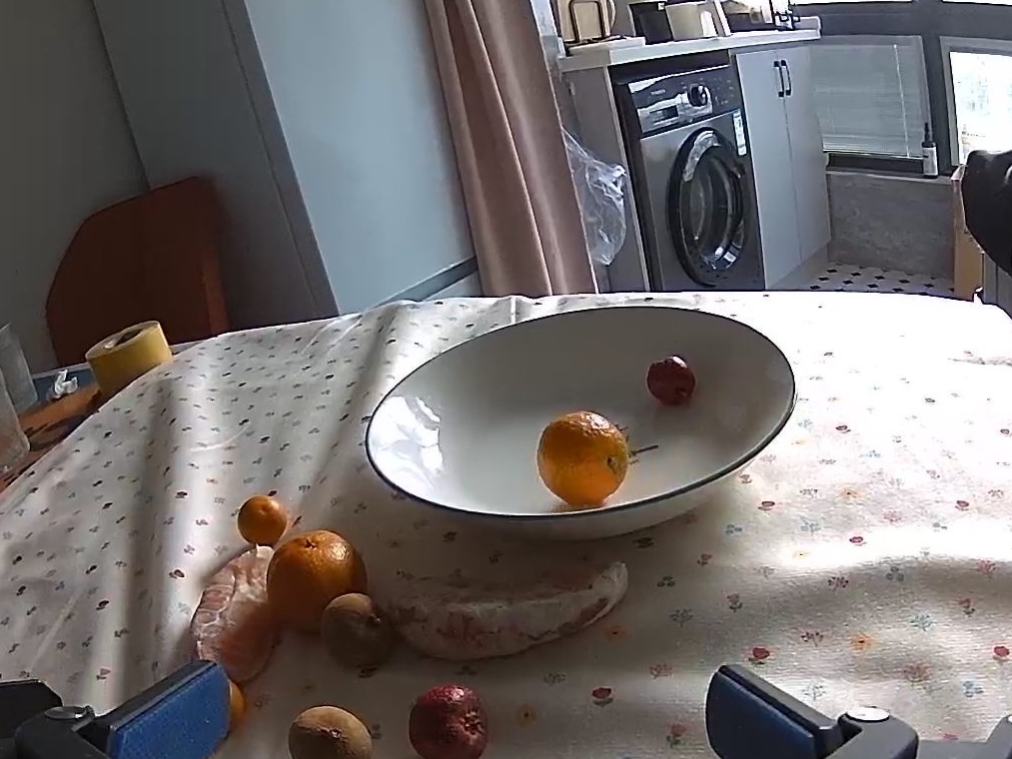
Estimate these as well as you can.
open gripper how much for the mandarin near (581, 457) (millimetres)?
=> Just about 41 mm.
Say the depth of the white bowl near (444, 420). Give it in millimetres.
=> Estimated at 392 mm.
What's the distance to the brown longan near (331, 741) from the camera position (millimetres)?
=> The depth is 222 mm.
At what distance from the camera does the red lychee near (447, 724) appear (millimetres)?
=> The red lychee near (447, 724) sits about 220 mm away.
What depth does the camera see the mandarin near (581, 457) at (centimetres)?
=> Looks like 30.6 cm.
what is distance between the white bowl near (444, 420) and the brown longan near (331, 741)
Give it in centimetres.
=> Roughly 20.7 cm.
